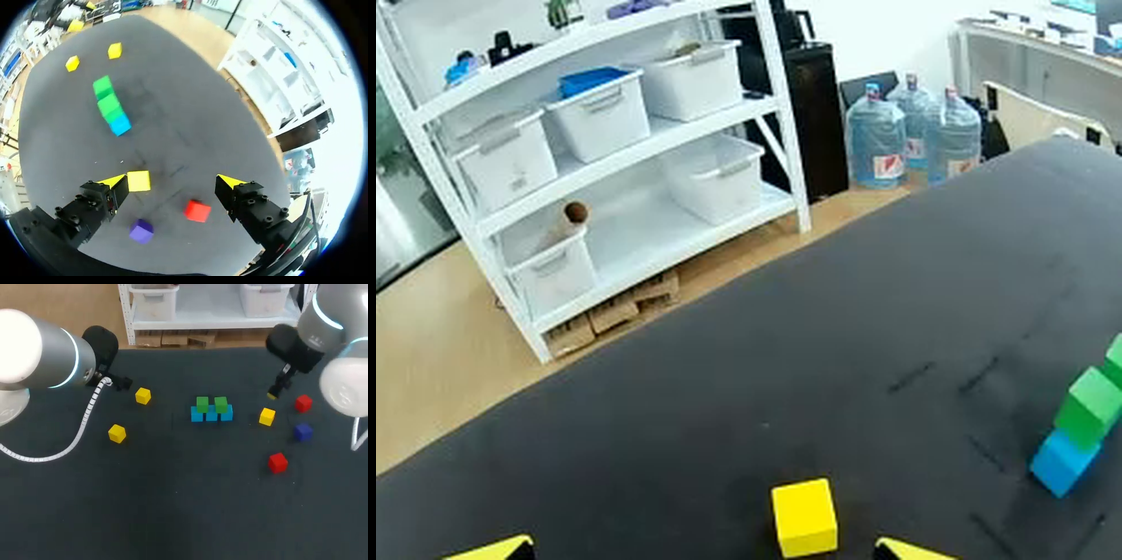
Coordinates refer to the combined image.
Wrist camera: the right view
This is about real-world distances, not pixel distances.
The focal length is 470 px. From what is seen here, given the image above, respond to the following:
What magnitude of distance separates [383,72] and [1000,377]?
1394 millimetres

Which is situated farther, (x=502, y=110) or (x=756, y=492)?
(x=502, y=110)

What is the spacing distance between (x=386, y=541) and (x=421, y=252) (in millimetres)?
2856

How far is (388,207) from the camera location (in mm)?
2205

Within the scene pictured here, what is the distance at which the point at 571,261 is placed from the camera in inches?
54.91

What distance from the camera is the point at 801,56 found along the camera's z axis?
5.301 feet

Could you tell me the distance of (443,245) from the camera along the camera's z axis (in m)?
2.50

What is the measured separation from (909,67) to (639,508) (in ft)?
8.12

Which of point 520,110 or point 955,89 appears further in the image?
point 955,89

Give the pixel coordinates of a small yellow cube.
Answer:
(807, 519)

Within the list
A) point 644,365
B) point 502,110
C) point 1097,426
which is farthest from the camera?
point 502,110

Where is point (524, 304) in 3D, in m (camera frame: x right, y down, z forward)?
(-0.719, 0.060, 1.379)

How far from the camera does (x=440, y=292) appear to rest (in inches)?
81.04

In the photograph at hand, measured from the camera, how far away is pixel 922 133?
1.85m

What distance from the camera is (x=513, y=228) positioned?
4.726ft

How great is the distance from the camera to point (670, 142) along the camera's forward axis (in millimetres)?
1382

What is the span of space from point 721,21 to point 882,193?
0.97m

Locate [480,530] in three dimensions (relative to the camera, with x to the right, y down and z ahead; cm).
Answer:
(-18.5, 16.6, 24.6)
